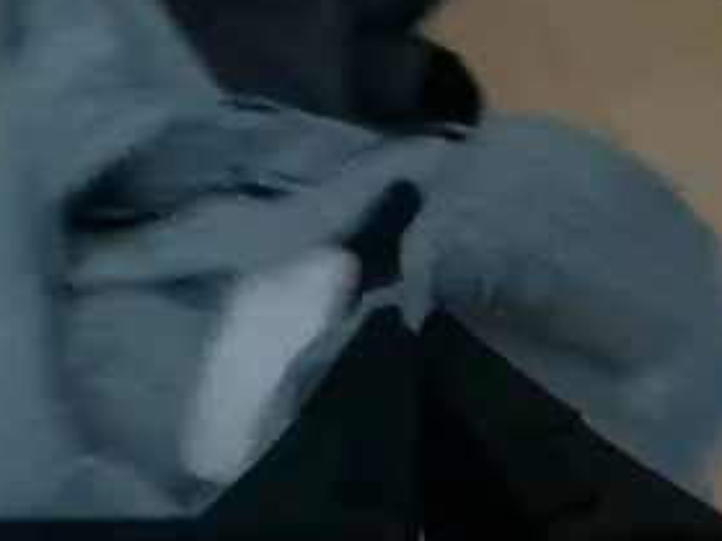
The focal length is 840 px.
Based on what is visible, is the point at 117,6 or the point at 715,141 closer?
the point at 117,6

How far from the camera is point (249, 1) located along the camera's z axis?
271mm

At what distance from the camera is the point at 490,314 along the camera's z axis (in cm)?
12.9

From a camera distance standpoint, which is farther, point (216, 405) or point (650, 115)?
point (650, 115)

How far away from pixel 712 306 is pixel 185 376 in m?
0.109

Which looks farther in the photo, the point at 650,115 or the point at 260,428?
the point at 650,115

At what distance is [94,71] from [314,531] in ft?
0.712

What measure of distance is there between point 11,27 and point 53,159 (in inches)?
3.31

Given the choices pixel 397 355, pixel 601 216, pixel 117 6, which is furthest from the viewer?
pixel 117 6

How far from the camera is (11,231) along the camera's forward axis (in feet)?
0.664

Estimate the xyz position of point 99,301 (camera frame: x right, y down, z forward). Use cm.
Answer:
(-6.2, 0.7, 19.8)

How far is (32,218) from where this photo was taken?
0.666 ft

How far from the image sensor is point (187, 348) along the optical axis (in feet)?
0.619

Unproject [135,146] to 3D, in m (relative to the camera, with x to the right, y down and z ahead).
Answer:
(-0.054, -0.030, 0.199)

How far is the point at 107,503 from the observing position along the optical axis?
6.83 inches

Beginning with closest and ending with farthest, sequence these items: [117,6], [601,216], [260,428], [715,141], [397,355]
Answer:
[397,355], [601,216], [260,428], [117,6], [715,141]

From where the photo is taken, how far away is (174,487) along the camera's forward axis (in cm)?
17.8

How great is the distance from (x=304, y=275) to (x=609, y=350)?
6.4 cm

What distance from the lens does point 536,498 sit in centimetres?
6.4

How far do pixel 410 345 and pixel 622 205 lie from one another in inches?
2.62

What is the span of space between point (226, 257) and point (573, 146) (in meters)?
0.081

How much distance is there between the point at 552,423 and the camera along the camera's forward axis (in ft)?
0.247

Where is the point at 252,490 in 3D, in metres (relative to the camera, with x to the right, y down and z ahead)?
(-0.008, 0.016, 0.064)
